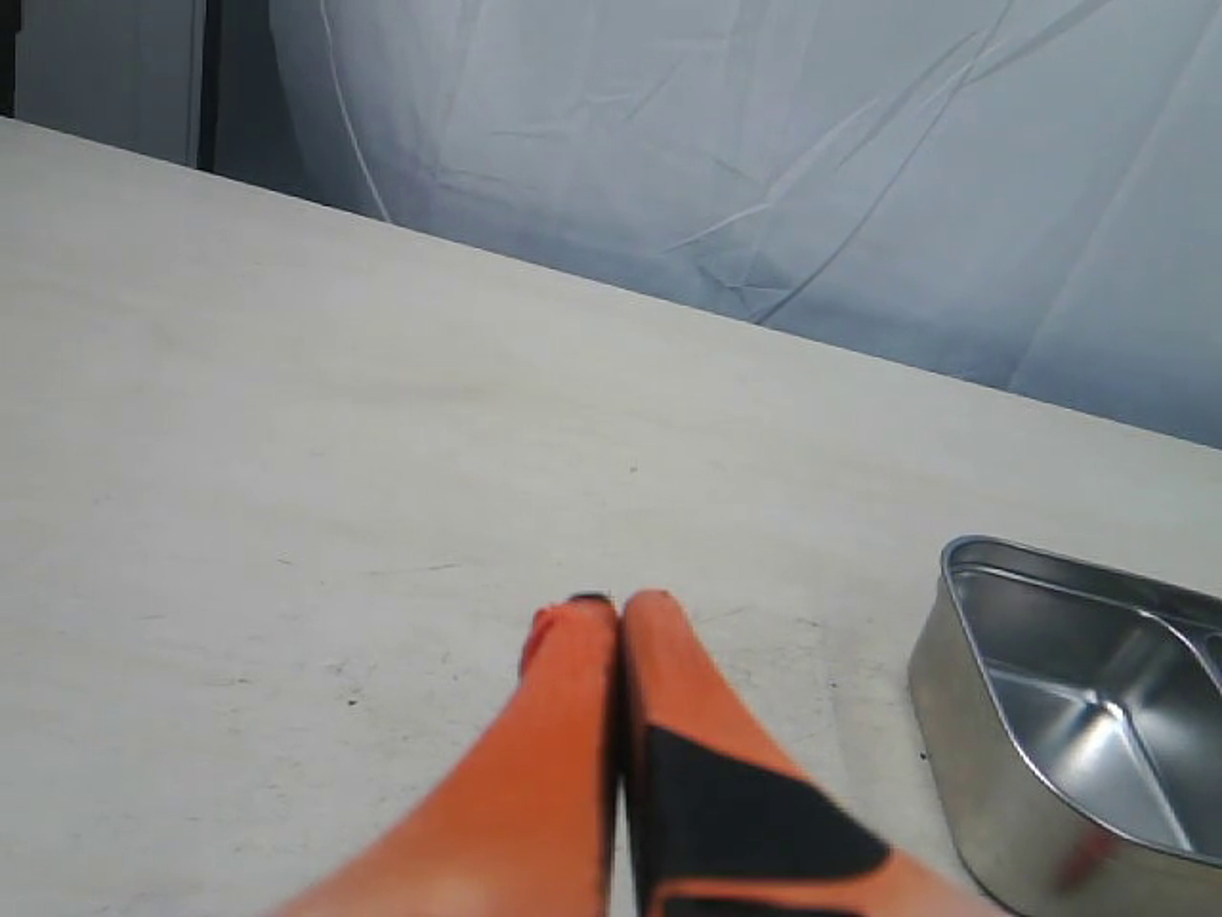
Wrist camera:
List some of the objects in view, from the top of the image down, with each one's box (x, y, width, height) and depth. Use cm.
1. translucent plastic sheet: [271, 0, 951, 445]; 71.6 cm
2. silver metal container: [909, 537, 313, 380]; 42.5 cm

